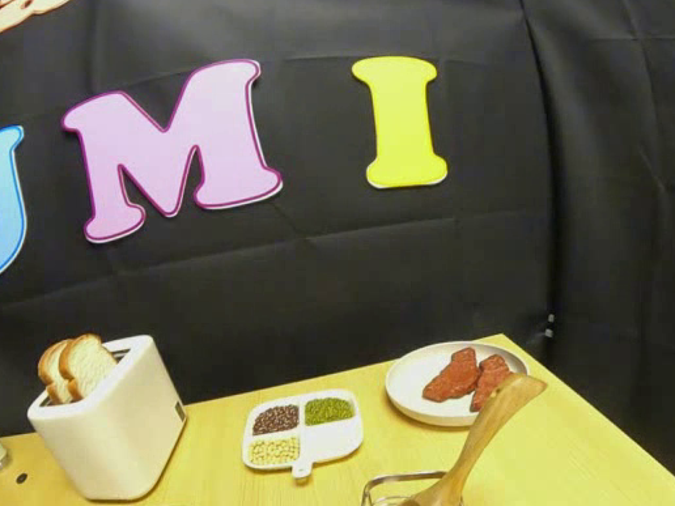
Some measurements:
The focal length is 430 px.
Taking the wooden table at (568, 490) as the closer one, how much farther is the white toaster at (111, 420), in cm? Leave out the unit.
9.1
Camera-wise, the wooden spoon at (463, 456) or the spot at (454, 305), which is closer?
wooden spoon at (463, 456)
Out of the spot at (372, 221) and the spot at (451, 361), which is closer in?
spot at (451, 361)
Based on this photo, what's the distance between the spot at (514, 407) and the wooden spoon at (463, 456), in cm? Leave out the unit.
5.2
